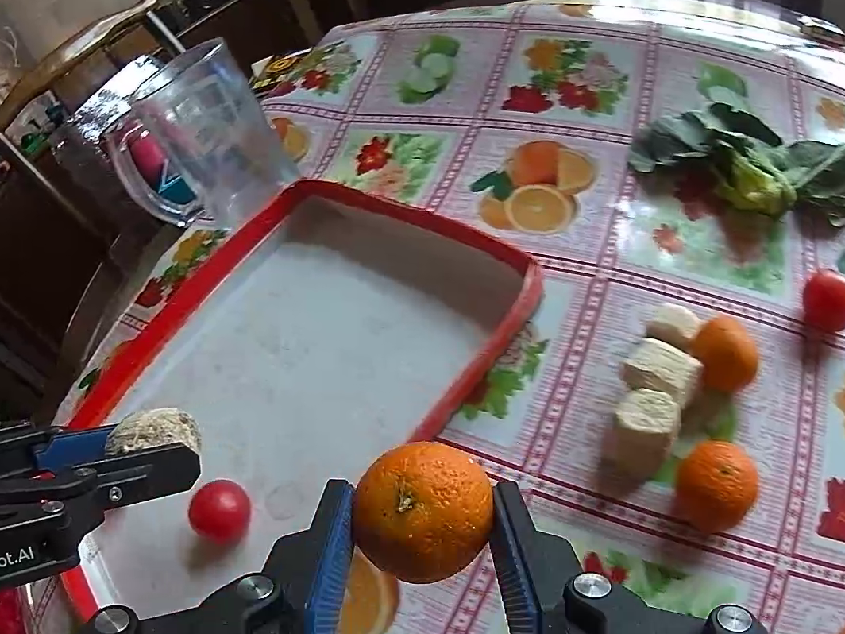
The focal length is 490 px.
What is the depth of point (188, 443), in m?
0.178
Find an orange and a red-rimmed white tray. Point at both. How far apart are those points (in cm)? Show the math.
Orange: pixel (426, 500), depth ≈ 10.5 cm
Red-rimmed white tray: pixel (333, 335), depth ≈ 28.1 cm
Gap in the image plane ≈ 7.0 cm
Depth gap = 28.1 − 10.5 = 17.6 cm
Straight-line distance = √(gap in the image plane² + depth gap²) = √(7.0² + 17.6²) = 18.9 cm
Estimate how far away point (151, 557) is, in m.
0.234
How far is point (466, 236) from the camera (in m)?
0.261
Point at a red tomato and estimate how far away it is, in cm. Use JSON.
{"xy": [218, 508], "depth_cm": 21.2}
